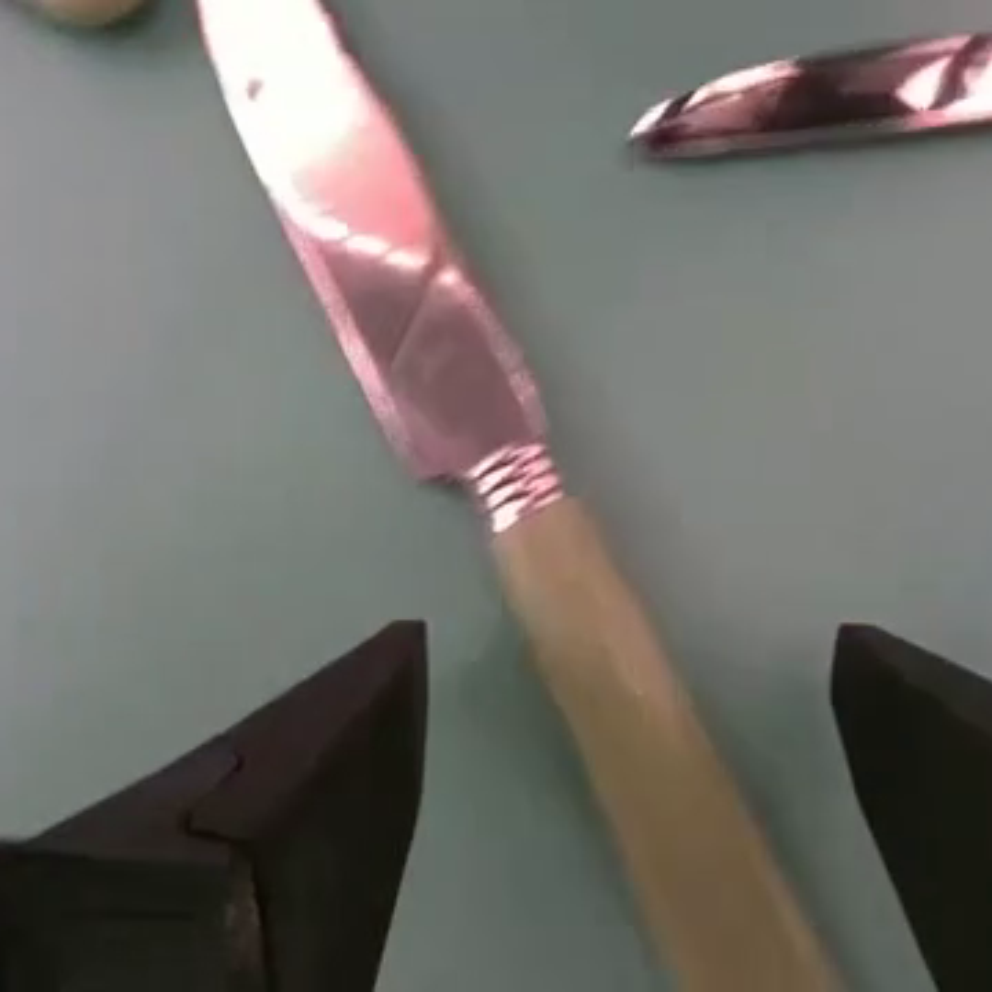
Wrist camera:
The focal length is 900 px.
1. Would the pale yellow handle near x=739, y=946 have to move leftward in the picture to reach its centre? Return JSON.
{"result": "yes"}
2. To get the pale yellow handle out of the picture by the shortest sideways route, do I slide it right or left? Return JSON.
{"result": "right"}
